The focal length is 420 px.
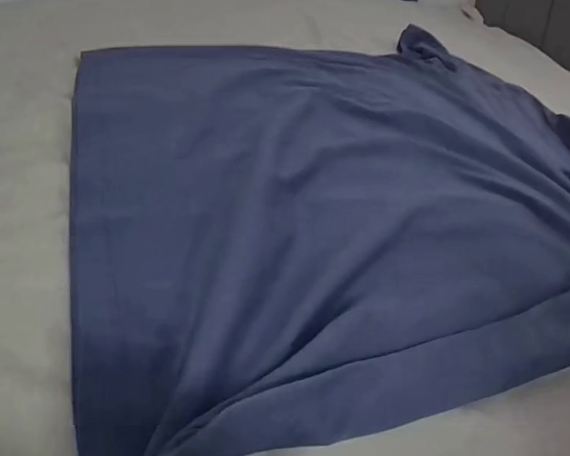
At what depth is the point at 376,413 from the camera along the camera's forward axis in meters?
0.182

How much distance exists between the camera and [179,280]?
207 mm

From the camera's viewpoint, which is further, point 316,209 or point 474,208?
point 474,208

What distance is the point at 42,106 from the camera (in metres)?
0.326

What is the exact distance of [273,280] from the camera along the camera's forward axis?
22.4 cm

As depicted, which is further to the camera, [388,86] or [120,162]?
[388,86]

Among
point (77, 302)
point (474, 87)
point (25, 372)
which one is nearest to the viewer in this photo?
point (25, 372)

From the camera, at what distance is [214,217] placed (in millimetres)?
248

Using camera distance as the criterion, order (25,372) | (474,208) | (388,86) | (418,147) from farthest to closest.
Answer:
(388,86)
(418,147)
(474,208)
(25,372)

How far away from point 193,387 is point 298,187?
162 millimetres

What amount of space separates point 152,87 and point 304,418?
31.5 centimetres

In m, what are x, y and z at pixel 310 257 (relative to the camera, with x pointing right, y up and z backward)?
(0.015, -0.016, -0.243)

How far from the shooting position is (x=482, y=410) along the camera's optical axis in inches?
7.84

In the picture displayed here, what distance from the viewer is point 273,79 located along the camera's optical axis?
0.418 meters

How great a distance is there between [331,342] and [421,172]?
191 millimetres

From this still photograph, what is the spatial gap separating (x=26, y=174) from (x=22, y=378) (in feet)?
0.530

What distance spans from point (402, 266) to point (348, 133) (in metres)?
0.142

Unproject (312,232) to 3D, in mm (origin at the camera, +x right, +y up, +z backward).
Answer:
(17, -2, -259)

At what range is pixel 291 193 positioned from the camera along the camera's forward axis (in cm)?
28.2

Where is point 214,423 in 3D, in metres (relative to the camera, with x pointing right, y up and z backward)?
(-0.024, -0.076, -0.152)

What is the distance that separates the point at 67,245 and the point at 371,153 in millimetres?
242

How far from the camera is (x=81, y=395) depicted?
0.148 metres

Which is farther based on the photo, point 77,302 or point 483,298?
point 483,298
